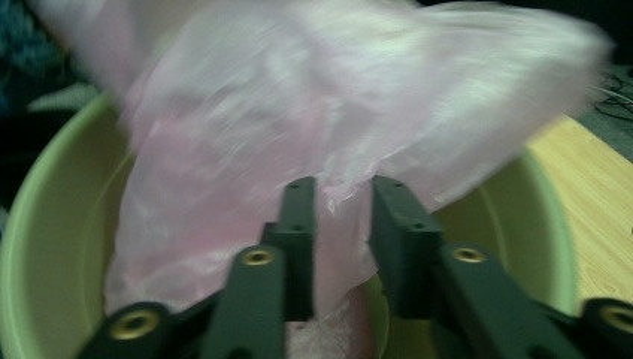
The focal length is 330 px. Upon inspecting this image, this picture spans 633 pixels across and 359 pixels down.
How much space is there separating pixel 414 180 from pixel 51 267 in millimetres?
140

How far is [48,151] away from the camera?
0.134 metres

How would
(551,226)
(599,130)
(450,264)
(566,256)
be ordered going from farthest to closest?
1. (599,130)
2. (551,226)
3. (566,256)
4. (450,264)

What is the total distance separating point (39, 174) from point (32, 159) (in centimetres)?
30.9

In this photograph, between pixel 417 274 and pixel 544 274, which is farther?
pixel 544 274

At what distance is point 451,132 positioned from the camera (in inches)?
5.46

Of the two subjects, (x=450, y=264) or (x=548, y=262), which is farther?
(x=548, y=262)

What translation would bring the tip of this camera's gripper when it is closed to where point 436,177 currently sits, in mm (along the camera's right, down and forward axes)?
(41, -7, 21)

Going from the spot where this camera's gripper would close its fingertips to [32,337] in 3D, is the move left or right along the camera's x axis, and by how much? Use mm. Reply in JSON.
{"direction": "left", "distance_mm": 92}

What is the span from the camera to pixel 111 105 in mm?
156

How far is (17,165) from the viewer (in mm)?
351

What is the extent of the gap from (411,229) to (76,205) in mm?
142

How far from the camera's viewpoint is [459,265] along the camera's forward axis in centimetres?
6.5

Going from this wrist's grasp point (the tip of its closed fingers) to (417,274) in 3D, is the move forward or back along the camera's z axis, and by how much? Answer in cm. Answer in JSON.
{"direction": "back", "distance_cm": 3.8}

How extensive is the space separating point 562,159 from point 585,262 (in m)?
0.149

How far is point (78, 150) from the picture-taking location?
0.143 meters

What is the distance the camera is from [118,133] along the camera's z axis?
6.48 inches

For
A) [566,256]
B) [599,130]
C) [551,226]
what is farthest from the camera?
[599,130]

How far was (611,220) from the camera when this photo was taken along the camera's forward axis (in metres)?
0.369

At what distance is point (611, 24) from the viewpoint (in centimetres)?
145.4

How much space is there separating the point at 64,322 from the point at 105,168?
0.073m

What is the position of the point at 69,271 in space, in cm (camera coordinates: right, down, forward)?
(-9.6, 3.6, 12.6)

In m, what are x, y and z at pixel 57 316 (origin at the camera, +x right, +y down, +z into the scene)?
(-0.088, 0.047, 0.109)

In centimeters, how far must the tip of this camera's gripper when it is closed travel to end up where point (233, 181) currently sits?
7.5

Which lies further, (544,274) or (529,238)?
(529,238)

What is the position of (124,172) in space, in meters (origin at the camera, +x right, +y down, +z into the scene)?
(-0.100, -0.003, 0.168)

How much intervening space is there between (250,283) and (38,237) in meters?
0.104
